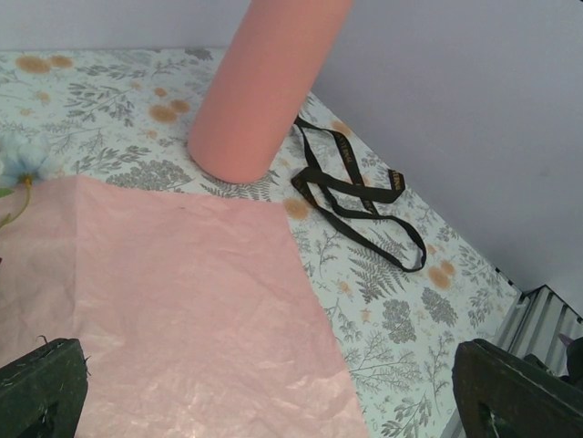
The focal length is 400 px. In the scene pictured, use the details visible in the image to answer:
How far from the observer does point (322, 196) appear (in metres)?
0.620

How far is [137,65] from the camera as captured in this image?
24.22 inches

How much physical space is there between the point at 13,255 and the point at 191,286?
6.58 inches

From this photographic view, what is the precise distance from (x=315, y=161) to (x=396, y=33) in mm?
333

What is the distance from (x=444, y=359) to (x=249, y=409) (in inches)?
11.22

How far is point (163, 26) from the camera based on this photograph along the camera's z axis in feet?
2.144

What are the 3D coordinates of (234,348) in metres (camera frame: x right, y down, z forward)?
(-0.057, 0.127, 0.387)

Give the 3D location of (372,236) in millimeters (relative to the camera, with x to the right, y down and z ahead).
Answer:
(121, 27, 613)

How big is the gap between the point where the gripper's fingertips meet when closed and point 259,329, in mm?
331

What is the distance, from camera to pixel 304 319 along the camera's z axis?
0.449 m

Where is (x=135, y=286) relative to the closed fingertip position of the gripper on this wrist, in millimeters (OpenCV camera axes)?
(-149, 32, 283)

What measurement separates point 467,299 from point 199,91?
54.3cm

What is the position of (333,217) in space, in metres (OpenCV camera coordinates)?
(0.061, -0.002, 0.590)

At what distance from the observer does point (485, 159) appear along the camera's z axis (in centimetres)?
74.8

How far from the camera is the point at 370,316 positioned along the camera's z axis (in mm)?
505

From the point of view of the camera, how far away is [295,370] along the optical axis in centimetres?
40.4

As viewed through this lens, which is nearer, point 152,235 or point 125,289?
point 125,289

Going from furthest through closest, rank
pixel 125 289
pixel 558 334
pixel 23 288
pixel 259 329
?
pixel 558 334, pixel 259 329, pixel 125 289, pixel 23 288

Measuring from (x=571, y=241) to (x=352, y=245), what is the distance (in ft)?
1.357

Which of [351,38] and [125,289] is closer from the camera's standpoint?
[125,289]

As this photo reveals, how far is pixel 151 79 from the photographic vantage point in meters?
0.607

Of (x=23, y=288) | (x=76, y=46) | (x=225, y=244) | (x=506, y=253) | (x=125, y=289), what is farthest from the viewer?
(x=506, y=253)

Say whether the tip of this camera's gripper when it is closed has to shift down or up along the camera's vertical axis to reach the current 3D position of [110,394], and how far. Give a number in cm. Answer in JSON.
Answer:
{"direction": "down", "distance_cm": 10.8}

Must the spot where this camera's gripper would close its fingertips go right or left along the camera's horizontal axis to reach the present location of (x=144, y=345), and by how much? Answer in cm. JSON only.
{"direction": "left", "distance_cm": 12.8}

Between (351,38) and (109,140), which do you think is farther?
(351,38)

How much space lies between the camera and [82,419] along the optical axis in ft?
0.945

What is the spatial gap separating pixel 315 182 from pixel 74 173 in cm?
34.5
